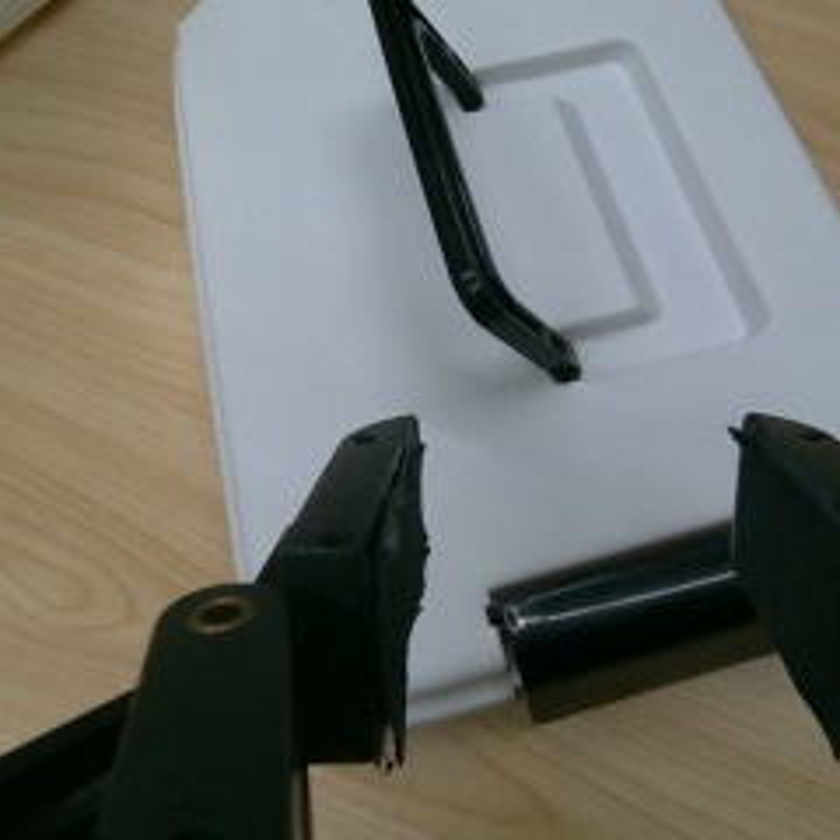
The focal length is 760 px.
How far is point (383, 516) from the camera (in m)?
0.080
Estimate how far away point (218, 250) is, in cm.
20.6
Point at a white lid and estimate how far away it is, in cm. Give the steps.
Position in the image: (334, 316)
Edge pixels: (215, 400), (816, 177)
Size in pixels = √((816 - 215)² + (400 - 177)²) = 641 px
Actual size ≈ 17.2 cm
Depth = focal length × actual size / size in pixels = 760 × 17.2 / 641 = 20.4 cm
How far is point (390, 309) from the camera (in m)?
0.197
